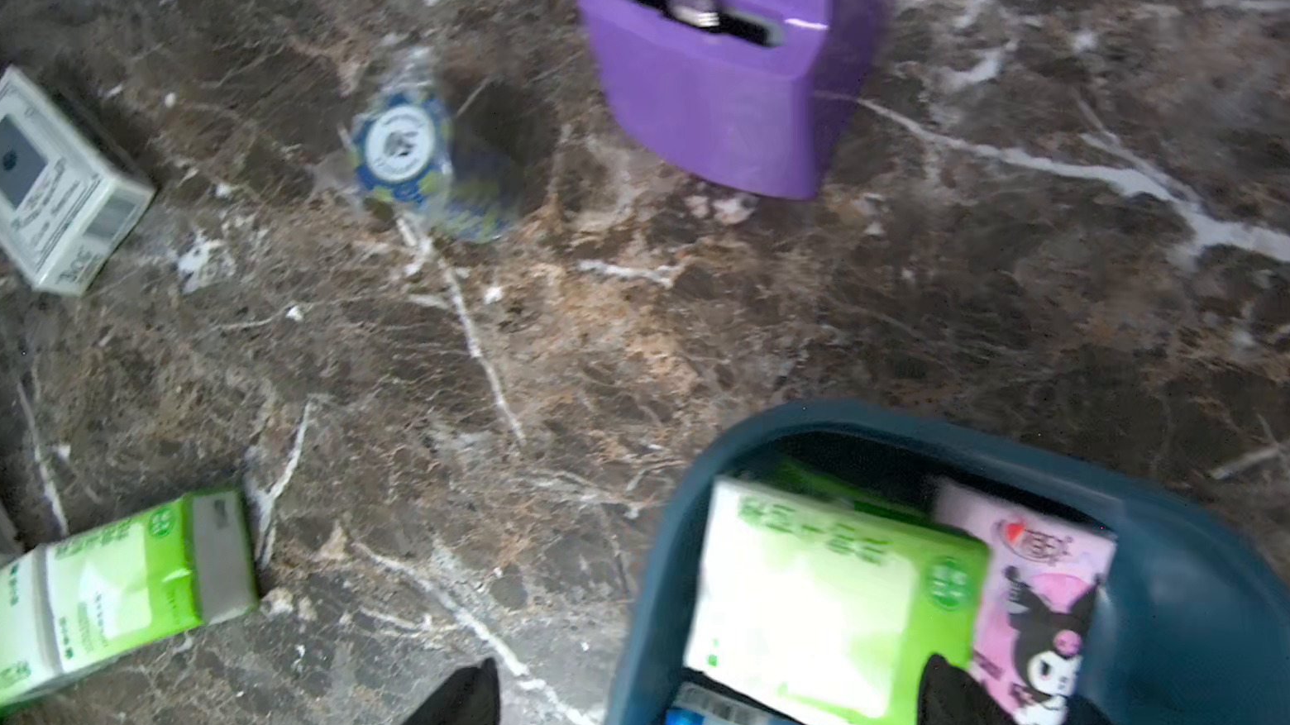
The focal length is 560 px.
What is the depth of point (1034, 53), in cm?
21.5
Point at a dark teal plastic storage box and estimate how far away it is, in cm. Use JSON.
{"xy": [1207, 682], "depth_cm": 14.9}
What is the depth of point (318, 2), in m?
0.276
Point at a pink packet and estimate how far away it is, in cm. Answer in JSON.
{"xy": [1048, 555], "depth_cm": 16.6}
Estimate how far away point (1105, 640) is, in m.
0.185
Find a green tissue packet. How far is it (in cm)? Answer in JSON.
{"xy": [838, 596], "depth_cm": 14.6}
